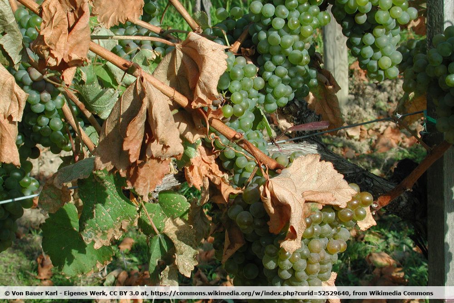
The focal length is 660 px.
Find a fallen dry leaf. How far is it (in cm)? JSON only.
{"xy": [301, 193], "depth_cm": 60.3}
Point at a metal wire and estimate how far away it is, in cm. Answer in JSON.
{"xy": [345, 126], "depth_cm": 77.6}
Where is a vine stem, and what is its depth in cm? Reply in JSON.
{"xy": [131, 38], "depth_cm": 63.1}
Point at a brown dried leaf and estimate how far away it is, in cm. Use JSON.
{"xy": [139, 137], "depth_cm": 57.2}
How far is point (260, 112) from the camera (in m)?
0.739
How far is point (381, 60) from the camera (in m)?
0.721
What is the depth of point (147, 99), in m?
0.566
